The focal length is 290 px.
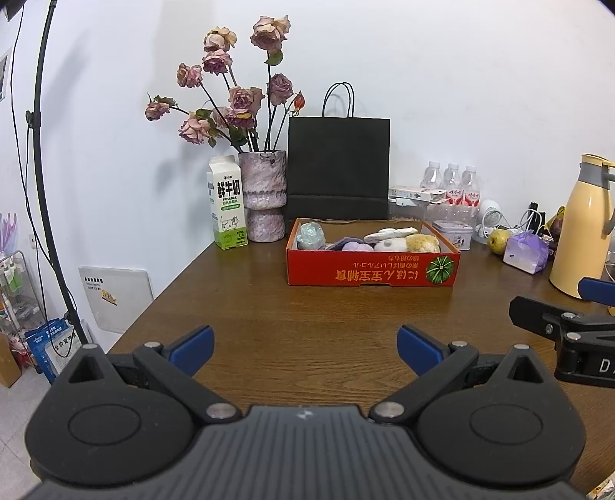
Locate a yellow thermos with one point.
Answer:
(582, 226)

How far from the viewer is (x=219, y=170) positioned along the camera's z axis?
0.658m

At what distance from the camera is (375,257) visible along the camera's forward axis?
49.8cm

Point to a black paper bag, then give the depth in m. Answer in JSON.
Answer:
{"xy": [338, 169], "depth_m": 0.683}

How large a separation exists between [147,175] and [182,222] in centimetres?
21.0

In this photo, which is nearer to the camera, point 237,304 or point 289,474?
point 289,474

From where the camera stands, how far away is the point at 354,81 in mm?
689

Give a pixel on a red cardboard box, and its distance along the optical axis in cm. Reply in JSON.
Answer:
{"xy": [371, 272], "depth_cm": 51.1}

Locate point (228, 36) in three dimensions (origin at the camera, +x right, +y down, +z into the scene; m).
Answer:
(-0.173, -0.494, 0.488)

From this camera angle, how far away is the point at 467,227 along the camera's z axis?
68.2 cm

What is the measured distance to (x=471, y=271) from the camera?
0.572m

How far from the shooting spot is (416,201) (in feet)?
2.229

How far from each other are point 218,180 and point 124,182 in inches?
19.07

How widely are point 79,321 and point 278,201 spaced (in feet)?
2.297

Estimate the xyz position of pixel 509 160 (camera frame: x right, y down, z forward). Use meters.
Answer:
(0.658, -0.307, 0.711)

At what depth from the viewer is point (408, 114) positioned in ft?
2.327

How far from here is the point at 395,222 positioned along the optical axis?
700mm

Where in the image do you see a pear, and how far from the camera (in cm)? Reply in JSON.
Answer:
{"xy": [499, 240], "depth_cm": 63.4}

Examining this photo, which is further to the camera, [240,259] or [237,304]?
[240,259]

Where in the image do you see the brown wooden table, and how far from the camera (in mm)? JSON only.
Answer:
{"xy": [308, 319], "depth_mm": 432}

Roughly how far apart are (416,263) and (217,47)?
0.616 m

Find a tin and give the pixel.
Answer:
(452, 234)

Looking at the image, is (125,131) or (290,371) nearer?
(290,371)
